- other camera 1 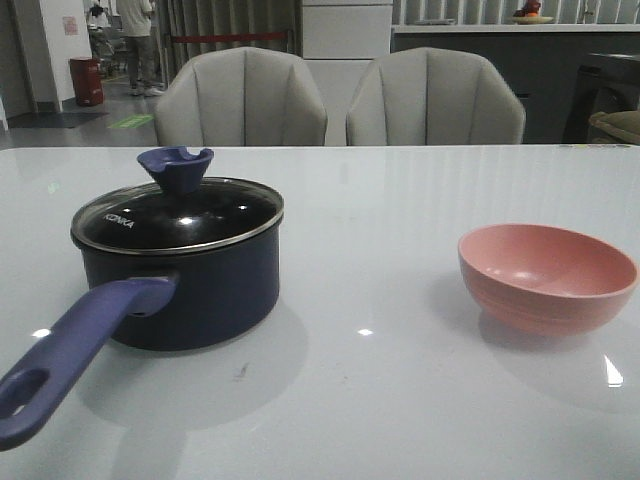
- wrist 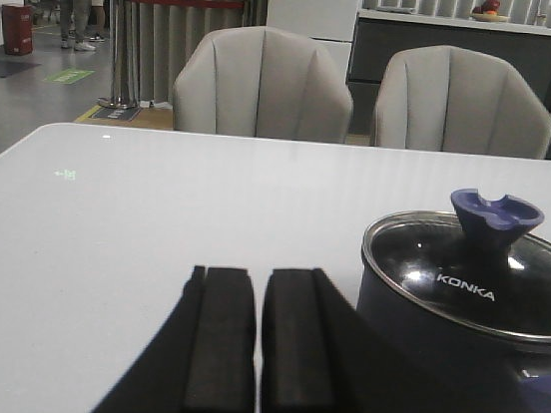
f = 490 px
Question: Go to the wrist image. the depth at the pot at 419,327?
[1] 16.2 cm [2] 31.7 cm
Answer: 2

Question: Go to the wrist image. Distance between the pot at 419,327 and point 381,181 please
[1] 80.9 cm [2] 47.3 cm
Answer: 2

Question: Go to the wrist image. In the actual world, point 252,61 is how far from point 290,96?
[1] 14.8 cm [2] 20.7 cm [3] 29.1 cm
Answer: 1

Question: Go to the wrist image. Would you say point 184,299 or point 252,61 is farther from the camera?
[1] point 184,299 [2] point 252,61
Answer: 2

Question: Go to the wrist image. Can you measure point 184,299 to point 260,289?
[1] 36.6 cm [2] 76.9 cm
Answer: 1

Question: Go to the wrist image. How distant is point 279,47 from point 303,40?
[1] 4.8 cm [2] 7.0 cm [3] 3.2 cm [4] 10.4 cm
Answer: 2

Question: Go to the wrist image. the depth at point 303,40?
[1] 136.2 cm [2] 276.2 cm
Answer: 1

